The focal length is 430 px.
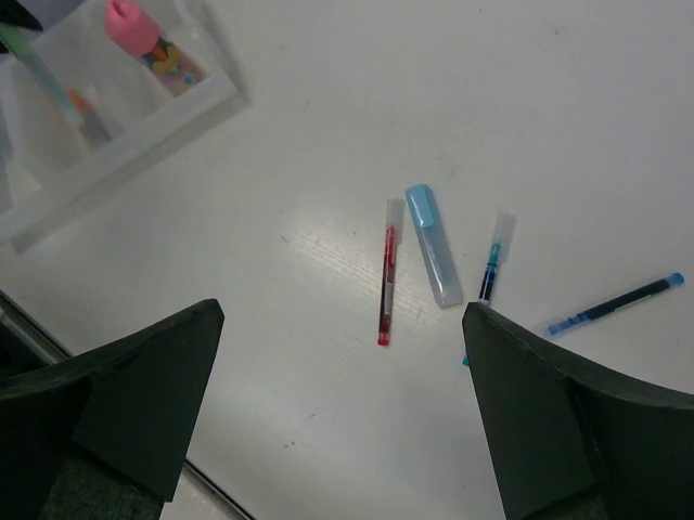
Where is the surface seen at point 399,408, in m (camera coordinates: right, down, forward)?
(0.038, 0.135, 0.378)

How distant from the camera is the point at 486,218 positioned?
1.292 feet

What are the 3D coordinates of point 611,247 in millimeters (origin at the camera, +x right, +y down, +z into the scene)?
(217, -8, 360)

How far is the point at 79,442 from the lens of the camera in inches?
3.00

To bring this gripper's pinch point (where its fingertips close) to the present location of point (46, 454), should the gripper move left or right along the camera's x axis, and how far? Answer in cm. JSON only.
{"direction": "left", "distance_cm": 4.4}

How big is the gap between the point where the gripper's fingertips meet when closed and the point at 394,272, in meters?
0.26

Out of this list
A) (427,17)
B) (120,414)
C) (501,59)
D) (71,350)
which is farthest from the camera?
(71,350)

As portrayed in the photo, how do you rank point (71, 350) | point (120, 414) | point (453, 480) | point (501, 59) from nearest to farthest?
point (120, 414)
point (453, 480)
point (501, 59)
point (71, 350)

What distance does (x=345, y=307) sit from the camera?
41.1 cm

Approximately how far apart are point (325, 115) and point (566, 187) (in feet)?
0.84

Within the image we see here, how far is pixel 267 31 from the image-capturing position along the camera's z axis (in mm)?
511

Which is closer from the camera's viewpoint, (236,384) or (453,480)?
(453,480)

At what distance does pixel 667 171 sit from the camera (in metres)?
0.36

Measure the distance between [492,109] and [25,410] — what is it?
1.410ft

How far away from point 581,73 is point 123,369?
0.45 m

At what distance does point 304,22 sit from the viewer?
0.50 metres

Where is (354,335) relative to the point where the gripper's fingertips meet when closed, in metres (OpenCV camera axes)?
(0.003, 0.055, 0.254)

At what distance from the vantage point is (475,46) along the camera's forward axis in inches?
17.13

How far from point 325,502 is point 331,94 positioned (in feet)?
1.34

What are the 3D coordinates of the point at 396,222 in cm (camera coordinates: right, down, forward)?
(3.9, -3.4, 41.6)

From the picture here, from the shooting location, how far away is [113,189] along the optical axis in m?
0.52

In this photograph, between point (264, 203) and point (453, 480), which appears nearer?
point (453, 480)

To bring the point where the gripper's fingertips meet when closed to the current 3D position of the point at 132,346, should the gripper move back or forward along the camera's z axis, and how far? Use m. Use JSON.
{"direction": "back", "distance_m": 0.050}

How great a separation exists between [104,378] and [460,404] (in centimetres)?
33.1

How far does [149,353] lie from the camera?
0.10 m

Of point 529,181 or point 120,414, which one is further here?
point 529,181

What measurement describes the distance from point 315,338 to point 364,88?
0.884ft
